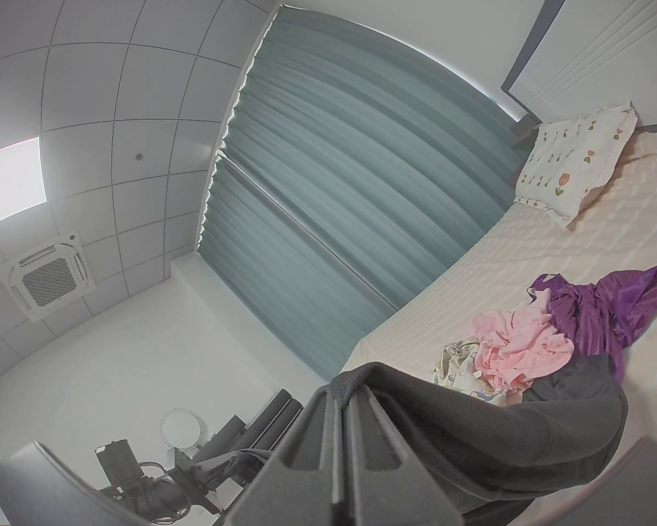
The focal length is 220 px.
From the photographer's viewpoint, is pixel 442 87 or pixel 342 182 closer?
pixel 442 87

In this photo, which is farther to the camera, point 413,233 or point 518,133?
point 413,233

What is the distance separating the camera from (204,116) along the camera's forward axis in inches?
71.62

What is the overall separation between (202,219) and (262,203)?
1241 millimetres

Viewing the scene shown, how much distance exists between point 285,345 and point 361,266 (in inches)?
67.70

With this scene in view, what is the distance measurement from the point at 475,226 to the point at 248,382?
9.950 ft

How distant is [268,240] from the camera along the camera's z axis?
2.373 m

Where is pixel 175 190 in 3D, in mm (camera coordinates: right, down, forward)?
(-1751, -841, 2166)

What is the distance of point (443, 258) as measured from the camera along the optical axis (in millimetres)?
1580

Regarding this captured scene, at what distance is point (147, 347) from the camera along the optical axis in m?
2.260

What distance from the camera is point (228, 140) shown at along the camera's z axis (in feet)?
7.047

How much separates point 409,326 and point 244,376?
244.0cm

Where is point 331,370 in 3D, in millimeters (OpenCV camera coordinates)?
(39, 1399, 2693)

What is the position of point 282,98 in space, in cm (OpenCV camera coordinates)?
(-42.3, -147.0, 169.7)

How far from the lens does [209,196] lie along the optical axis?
261.4 cm

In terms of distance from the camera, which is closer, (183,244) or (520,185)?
(520,185)

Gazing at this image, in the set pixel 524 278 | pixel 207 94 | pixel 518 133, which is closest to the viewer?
pixel 524 278

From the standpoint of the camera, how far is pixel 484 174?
1247 mm

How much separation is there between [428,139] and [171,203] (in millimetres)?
2705

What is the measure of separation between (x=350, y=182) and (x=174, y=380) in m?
2.977

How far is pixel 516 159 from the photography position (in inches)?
43.59

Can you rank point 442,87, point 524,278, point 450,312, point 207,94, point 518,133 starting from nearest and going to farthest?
point 524,278
point 450,312
point 518,133
point 442,87
point 207,94

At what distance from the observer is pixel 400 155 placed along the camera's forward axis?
146.8 centimetres
